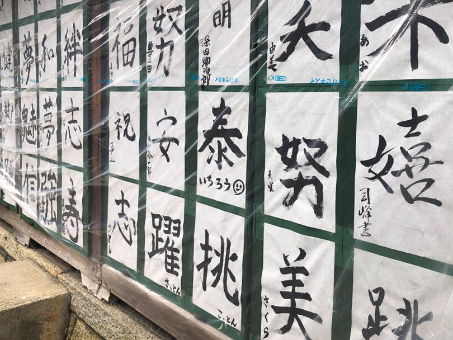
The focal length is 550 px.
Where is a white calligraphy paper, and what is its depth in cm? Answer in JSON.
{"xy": [411, 173], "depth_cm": 112.7}
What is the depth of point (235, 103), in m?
1.49
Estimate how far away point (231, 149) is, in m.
1.51
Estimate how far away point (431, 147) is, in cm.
110.3
